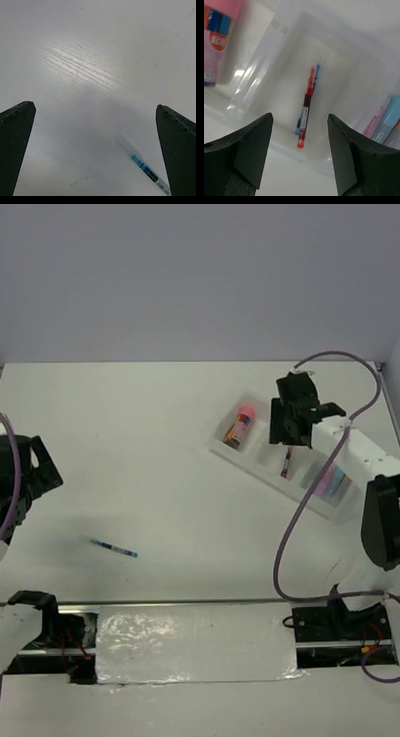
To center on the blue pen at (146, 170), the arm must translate right.
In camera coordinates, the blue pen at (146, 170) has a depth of 33.2 centimeters.
